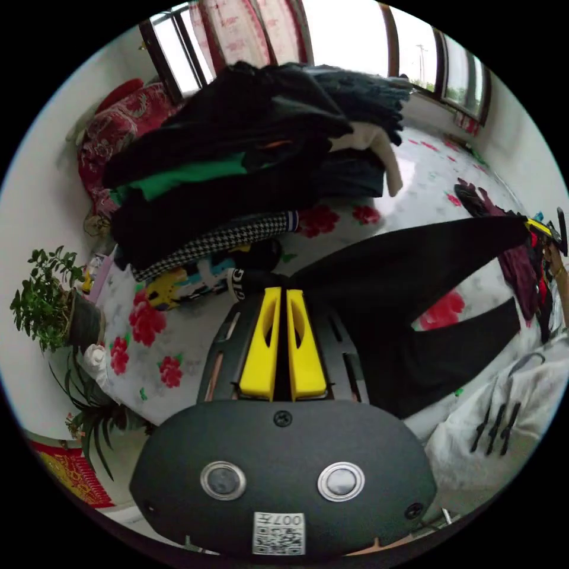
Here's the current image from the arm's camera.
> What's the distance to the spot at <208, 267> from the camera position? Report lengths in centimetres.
35.1 cm
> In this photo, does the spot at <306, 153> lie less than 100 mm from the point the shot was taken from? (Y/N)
N
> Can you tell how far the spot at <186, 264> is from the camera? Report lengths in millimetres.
342 mm
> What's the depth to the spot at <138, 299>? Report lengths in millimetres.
473 mm
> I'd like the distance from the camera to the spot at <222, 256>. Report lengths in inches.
14.1 in
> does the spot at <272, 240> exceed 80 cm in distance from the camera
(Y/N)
N
